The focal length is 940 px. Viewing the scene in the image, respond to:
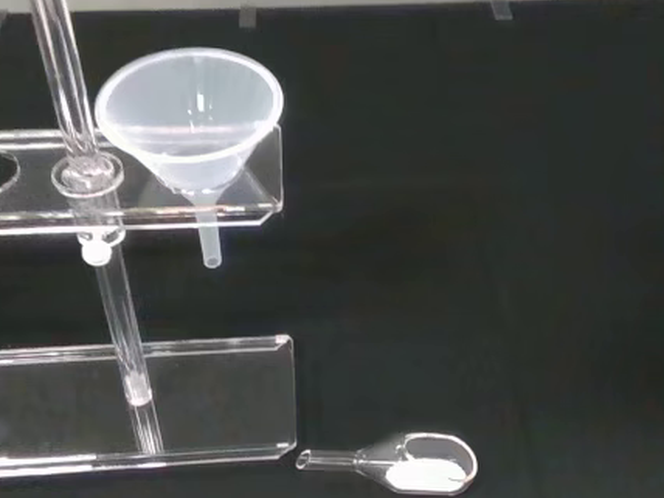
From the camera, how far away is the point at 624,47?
955mm

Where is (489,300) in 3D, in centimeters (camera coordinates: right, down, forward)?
(11.4, 3.7, 67.9)

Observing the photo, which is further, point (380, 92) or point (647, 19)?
point (647, 19)

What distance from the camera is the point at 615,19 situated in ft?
3.281

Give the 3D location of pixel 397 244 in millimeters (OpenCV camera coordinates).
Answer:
(51, -4, 727)

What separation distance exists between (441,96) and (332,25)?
0.170m

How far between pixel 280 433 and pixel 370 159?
0.994 feet

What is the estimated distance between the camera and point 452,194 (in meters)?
0.774

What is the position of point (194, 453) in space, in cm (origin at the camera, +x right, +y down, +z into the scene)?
(-8.4, 12.5, 57.8)

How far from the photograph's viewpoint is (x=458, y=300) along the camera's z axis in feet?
2.229

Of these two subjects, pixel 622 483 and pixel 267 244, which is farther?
pixel 267 244

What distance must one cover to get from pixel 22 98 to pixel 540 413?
56.0cm

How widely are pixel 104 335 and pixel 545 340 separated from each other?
30.3 cm

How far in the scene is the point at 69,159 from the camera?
483mm

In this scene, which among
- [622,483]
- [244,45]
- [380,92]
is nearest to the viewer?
[622,483]

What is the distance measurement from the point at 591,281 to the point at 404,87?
0.298 m

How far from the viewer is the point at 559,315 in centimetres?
66.8

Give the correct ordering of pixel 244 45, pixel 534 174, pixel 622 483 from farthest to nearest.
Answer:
pixel 244 45
pixel 534 174
pixel 622 483

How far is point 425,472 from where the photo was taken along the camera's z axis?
0.561 m

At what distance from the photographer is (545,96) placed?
886mm

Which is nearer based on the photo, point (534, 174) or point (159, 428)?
point (159, 428)

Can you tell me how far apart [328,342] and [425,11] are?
0.495m

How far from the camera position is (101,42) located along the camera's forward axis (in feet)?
3.160
